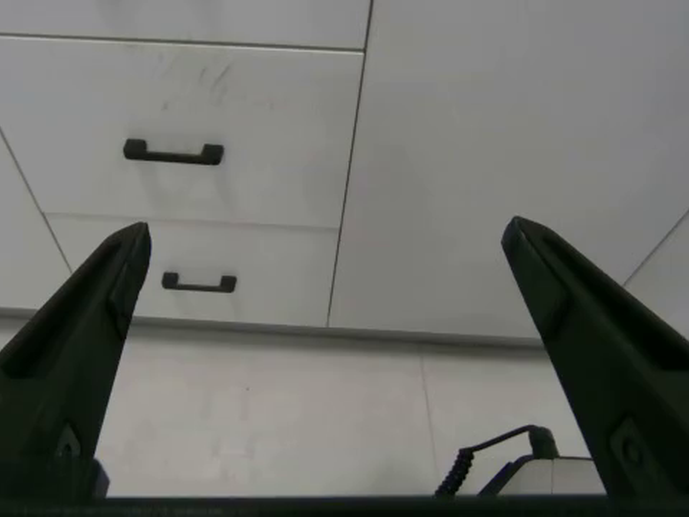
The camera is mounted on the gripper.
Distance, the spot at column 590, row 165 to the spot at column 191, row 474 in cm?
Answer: 64.1 centimetres
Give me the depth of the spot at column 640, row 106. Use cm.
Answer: 47.3 centimetres
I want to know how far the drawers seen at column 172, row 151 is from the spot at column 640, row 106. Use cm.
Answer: 46.4 centimetres
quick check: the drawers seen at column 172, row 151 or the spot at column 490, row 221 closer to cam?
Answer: the drawers seen at column 172, row 151
